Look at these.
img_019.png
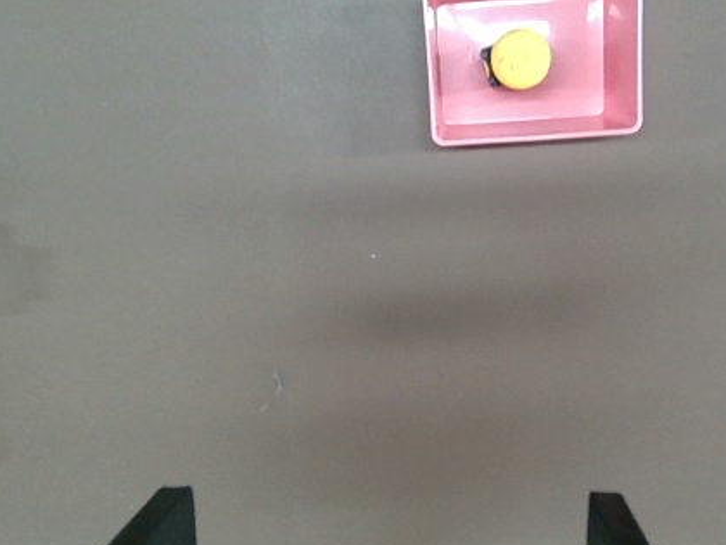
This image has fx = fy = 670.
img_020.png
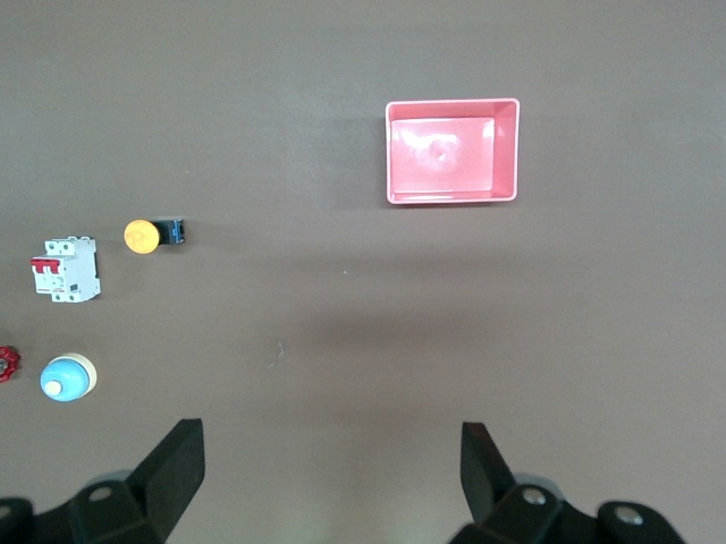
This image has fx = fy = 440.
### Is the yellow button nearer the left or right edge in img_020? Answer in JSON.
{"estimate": "left"}

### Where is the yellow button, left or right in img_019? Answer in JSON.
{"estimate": "right"}

